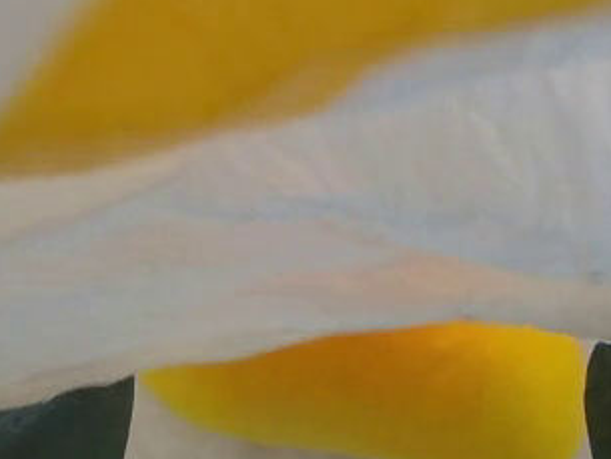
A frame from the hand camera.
<question>How far away does the spot at pixel column 307, row 383 sit from the point where this was shot? Answer in cm.</question>
<answer>The spot at pixel column 307, row 383 sits about 19.8 centimeters away.</answer>
<question>How far away does the spot at pixel column 199, row 415 sit from the point where this was shot? Answer in cm.</question>
<answer>The spot at pixel column 199, row 415 sits about 20.8 centimeters away.</answer>
<question>How far away does the spot at pixel column 153, row 399 sit from the point where this was shot? Answer in cm.</question>
<answer>The spot at pixel column 153, row 399 sits about 21.7 centimeters away.</answer>
<question>How far away does the spot at pixel column 237, row 451 sit from the point where this was shot? Answer in cm.</question>
<answer>The spot at pixel column 237, row 451 sits about 21.2 centimeters away.</answer>
<question>How far away does the spot at pixel column 71, row 447 sit from the point where this was shot? Answer in cm.</question>
<answer>The spot at pixel column 71, row 447 sits about 12.2 centimeters away.</answer>
<question>How far away does the spot at pixel column 433, row 417 sit from the point where this was shot? Answer in cm.</question>
<answer>The spot at pixel column 433, row 417 sits about 19.3 centimeters away.</answer>
